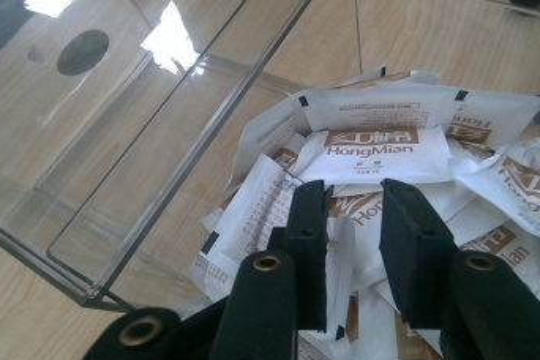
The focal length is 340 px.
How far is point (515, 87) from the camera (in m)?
0.22
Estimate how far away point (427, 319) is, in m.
0.08
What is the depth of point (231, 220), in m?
0.14
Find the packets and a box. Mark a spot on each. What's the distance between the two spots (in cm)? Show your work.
Packets: at (371, 146), depth ≈ 15.5 cm
Box: at (78, 119), depth ≈ 26.6 cm
Offset in the image plane ≈ 21.5 cm
Depth offset = 26.6 - 15.5 = 11.1 cm
Distance = √(offset in the image plane² + depth offset²) = √(21.5² + 11.1²) = 24.2 cm
